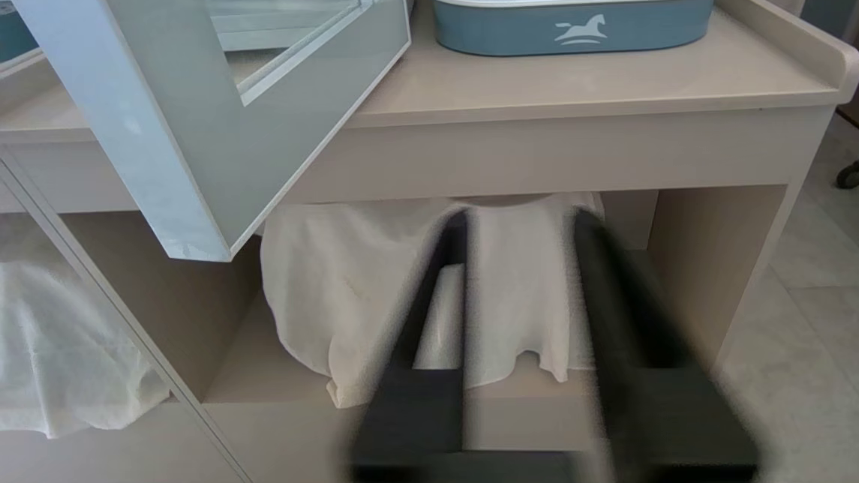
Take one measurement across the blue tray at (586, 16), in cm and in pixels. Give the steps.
Actual size ≈ 31.7 cm
Endpoints: (435, 16), (710, 16)
Size in pixels = 710 - 435 = 275 px
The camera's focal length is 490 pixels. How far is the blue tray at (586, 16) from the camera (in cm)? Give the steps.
Depth = focal length × actual size / size in pixels = 490 × 31.7 / 275 = 56.5 cm
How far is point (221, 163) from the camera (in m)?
0.256
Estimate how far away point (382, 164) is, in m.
0.505
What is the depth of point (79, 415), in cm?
80.3
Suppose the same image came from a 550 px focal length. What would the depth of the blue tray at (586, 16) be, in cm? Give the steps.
Depth = focal length × actual size / size in pixels = 550 × 31.7 / 275 = 63.4 cm
